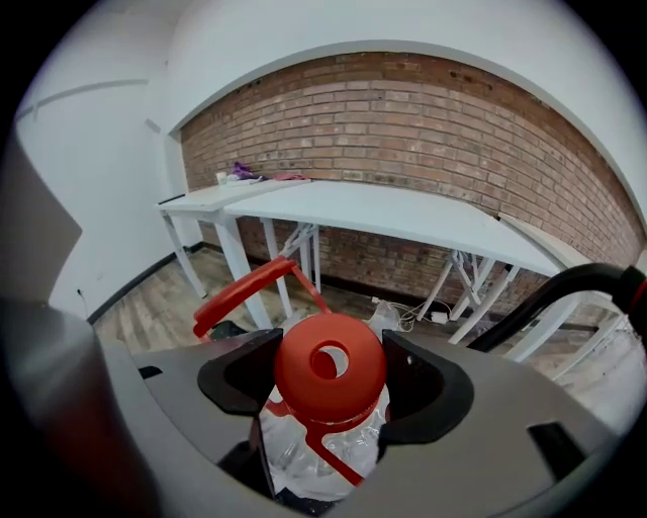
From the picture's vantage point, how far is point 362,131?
1.965 feet

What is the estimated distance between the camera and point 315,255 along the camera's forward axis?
918 millimetres

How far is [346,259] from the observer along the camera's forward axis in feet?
3.300

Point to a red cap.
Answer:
(331, 369)

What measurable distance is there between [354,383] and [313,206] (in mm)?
309

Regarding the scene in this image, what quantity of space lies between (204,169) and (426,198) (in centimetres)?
172.7

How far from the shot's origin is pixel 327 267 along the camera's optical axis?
3.617 ft

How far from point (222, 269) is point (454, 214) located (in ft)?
5.556

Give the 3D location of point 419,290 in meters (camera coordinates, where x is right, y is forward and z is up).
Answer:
(0.582, 0.924, -0.219)

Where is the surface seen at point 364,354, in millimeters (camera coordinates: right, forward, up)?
(19, 77, -54)

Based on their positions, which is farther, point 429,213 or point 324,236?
point 324,236

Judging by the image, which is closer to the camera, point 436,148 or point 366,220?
point 366,220

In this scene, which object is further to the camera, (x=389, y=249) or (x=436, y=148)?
(x=389, y=249)

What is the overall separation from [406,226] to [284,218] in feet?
0.734

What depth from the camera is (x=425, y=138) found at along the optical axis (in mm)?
518

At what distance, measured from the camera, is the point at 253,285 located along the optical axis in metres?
0.134

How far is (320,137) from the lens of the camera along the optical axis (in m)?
0.674

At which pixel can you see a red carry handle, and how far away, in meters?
[241, 290], 0.125 meters

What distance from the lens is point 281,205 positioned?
0.322 meters
